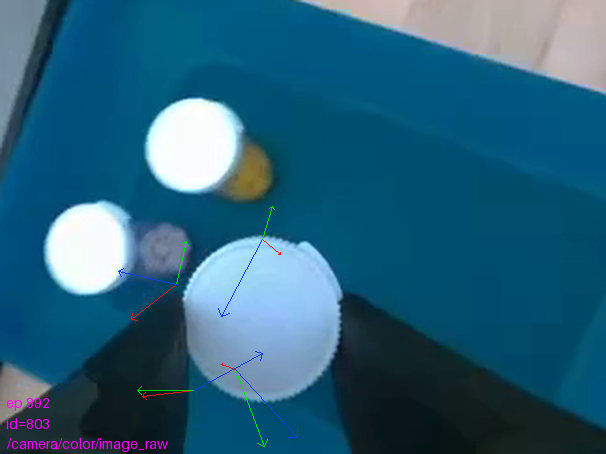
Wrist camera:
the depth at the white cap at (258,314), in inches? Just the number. 4.1
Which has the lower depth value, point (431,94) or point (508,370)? point (431,94)
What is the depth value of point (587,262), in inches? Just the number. 8.1
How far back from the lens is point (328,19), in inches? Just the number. 6.2
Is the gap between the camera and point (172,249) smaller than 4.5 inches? No
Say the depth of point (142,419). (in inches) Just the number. 2.5
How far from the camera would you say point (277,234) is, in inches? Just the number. 8.7
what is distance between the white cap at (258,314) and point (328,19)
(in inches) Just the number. 3.5
